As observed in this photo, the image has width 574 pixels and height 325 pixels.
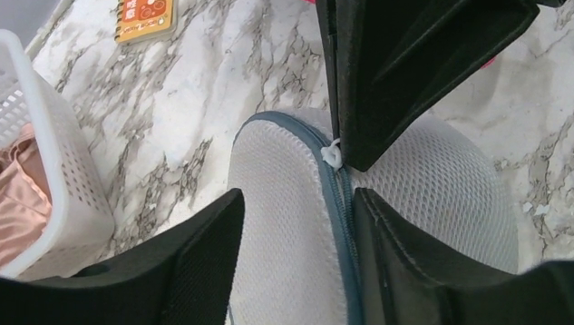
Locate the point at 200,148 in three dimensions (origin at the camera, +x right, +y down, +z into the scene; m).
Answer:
(-0.089, -0.015, 0.416)

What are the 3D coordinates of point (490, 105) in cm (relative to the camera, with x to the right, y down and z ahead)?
(17.5, -4.9, 32.3)

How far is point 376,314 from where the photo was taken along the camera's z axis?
0.101 metres

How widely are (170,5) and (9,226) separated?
0.293 m

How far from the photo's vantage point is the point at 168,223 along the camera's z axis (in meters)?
0.402

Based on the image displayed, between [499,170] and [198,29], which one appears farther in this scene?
[198,29]

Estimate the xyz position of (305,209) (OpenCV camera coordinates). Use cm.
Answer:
(0.8, 1.9, 16.5)

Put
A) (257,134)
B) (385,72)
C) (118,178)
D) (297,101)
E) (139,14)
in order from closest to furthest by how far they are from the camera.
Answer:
1. (385,72)
2. (257,134)
3. (297,101)
4. (118,178)
5. (139,14)

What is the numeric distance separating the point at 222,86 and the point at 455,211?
31.2 centimetres

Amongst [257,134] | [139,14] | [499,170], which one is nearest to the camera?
[257,134]

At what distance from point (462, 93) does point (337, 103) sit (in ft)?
0.795

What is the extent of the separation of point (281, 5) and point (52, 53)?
1.090 ft

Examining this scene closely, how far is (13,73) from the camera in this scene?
1.468 ft

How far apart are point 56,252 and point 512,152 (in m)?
0.394

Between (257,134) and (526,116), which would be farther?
(526,116)

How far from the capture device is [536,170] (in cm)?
29.7

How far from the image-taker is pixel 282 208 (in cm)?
18.3

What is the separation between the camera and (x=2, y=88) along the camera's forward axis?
456mm

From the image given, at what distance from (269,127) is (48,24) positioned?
0.549 meters

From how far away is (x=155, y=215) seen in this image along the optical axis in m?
0.411

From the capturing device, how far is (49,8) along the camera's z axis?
58.5 cm

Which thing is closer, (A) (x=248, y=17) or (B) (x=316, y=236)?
(B) (x=316, y=236)

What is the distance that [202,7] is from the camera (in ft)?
1.560
